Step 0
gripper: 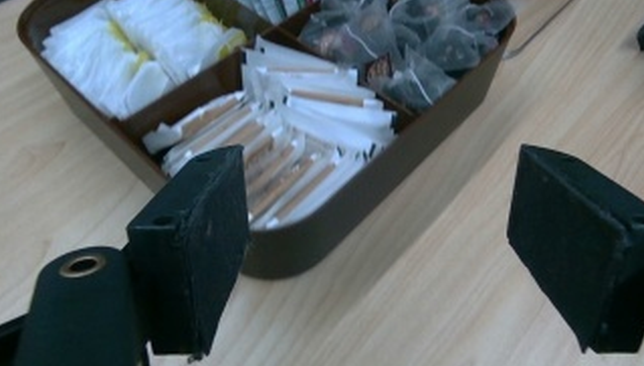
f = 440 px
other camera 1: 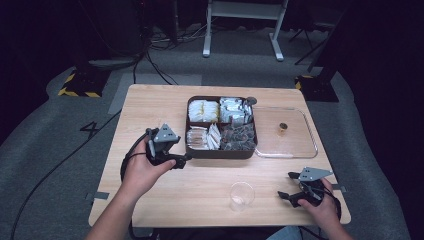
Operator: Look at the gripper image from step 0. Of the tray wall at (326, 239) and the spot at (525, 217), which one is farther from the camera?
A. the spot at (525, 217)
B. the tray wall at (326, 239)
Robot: B. the tray wall at (326, 239)
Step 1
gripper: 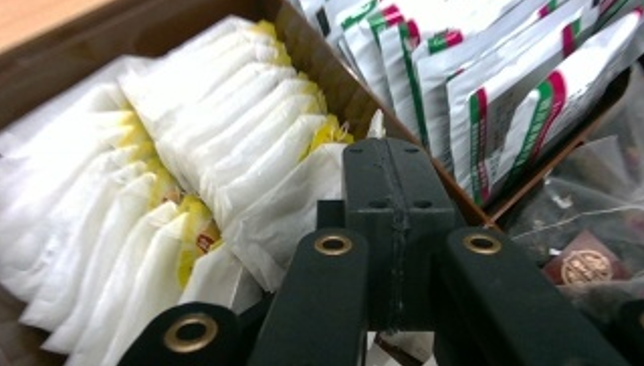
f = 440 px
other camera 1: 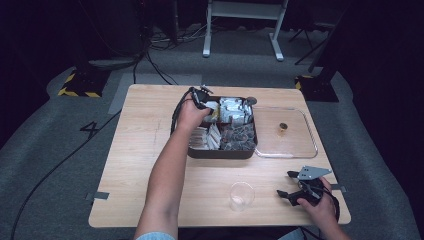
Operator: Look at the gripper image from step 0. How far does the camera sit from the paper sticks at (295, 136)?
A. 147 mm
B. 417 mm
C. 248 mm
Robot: C. 248 mm
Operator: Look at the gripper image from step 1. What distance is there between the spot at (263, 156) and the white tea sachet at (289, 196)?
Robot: 17 mm
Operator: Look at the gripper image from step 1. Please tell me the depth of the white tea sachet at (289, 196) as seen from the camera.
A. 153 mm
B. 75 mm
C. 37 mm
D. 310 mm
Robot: A. 153 mm
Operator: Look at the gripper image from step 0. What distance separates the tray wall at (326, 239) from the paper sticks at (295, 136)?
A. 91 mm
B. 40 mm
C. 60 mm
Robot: C. 60 mm
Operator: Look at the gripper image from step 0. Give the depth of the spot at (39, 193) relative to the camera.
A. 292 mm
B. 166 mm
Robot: A. 292 mm
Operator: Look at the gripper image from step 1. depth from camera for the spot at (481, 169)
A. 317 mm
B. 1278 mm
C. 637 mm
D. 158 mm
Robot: D. 158 mm
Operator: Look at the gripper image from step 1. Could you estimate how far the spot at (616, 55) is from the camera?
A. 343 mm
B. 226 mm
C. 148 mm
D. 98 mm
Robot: C. 148 mm
